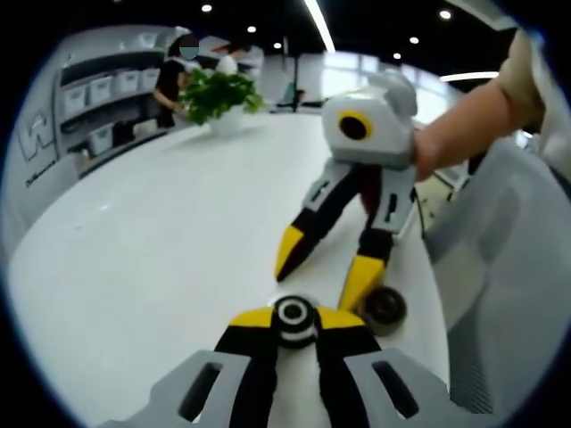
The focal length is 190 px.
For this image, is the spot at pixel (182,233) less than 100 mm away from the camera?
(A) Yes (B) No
(B) No

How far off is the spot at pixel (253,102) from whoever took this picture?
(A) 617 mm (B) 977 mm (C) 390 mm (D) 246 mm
(A) 617 mm

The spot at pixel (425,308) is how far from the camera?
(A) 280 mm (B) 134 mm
(B) 134 mm

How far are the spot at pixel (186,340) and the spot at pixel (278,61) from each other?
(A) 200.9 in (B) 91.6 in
(A) 200.9 in

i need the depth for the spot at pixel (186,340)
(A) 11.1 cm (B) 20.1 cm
(A) 11.1 cm

